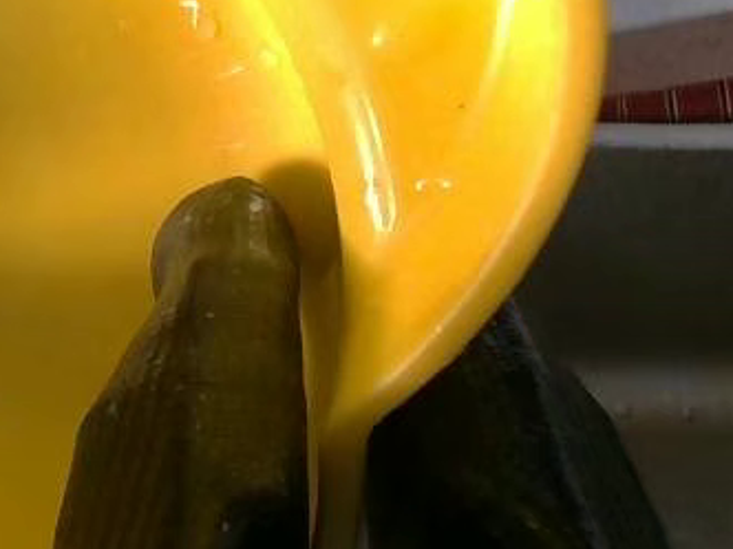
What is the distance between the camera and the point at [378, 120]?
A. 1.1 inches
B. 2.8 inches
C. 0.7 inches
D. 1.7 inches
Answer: B.
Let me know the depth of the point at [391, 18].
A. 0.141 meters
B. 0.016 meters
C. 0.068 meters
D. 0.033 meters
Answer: C.
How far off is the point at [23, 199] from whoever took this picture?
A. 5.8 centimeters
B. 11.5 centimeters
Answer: B.
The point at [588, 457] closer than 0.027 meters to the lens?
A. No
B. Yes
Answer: A.
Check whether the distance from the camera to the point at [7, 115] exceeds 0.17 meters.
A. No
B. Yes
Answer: A.
